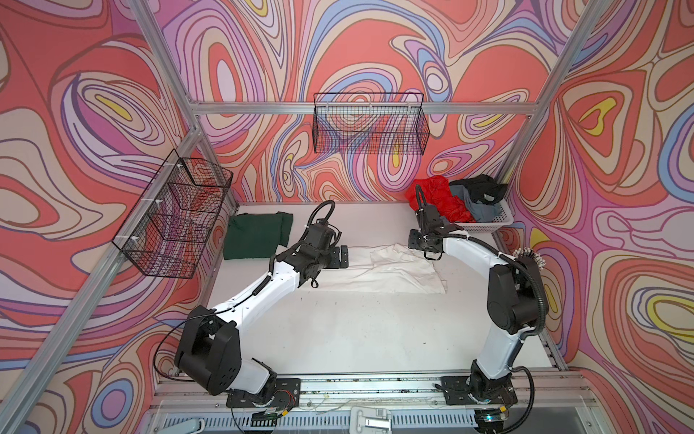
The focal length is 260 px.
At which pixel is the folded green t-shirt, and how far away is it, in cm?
(243, 238), 108.7 cm
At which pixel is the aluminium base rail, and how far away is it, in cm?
(574, 407), 72.8 cm
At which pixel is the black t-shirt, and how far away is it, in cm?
(484, 190), 113.5 cm
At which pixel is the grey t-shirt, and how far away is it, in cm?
(480, 212), 107.6 cm
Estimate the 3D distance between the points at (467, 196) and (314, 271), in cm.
79.5
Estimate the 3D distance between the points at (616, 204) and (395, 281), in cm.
63.5
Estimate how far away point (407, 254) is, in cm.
101.7
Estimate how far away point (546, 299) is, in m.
0.515
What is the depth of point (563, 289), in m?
0.827
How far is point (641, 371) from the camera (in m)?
0.609
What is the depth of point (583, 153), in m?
0.767
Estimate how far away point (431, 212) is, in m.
0.776
